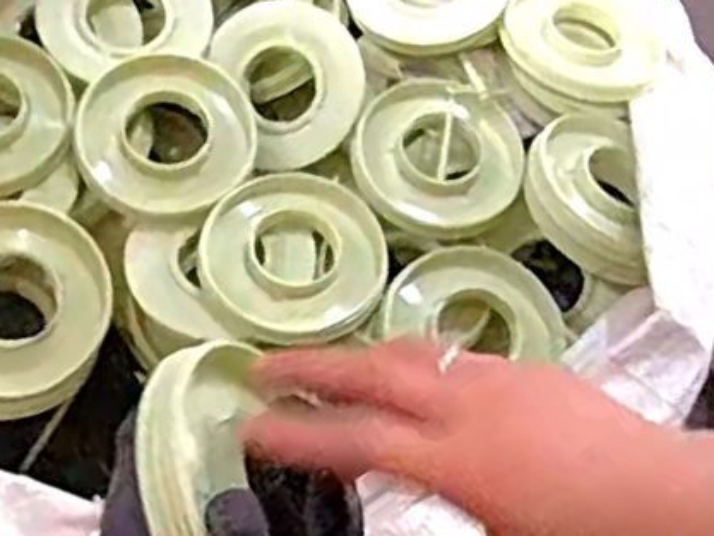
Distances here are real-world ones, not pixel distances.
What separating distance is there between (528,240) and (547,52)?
0.535 ft

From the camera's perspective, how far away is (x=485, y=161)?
2.618 ft

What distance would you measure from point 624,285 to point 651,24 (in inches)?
9.87

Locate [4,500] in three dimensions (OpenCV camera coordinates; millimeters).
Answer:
(-206, 136, 624)

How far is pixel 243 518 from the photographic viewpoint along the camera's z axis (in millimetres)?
355

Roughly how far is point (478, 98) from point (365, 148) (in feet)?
0.336

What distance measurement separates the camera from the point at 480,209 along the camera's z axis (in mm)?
779

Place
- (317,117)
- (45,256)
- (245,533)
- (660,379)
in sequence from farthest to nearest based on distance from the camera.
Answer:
(317,117), (45,256), (660,379), (245,533)

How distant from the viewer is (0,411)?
0.712 metres

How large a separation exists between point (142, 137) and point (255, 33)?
126 mm

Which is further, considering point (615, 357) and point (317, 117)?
point (317, 117)

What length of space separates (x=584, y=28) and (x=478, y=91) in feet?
0.403

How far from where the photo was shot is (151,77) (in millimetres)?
762

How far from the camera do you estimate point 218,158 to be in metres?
0.769

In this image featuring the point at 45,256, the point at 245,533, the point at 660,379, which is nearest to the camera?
the point at 245,533

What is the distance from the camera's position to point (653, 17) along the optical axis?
852 millimetres

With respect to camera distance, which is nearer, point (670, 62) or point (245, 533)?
point (245, 533)

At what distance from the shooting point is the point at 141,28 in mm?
829

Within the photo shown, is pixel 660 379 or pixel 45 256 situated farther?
pixel 45 256

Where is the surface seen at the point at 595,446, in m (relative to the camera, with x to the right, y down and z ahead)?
(0.083, 0.062, 0.369)

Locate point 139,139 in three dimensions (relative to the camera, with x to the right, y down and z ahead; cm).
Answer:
(-15.9, -9.4, 75.9)

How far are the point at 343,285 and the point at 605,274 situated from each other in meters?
0.185

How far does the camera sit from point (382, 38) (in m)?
0.836
